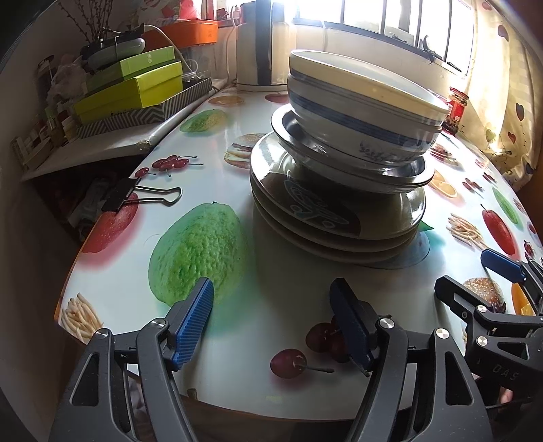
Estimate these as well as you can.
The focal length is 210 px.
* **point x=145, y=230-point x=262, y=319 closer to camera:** point x=262, y=319
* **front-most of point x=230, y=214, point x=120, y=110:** point x=230, y=214
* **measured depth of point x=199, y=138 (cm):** 24.7
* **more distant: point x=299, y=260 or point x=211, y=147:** point x=211, y=147
